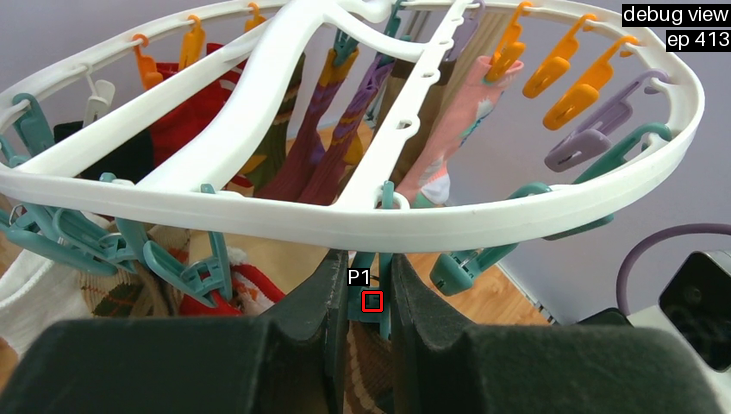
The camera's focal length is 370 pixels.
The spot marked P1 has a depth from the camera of 141 mm.
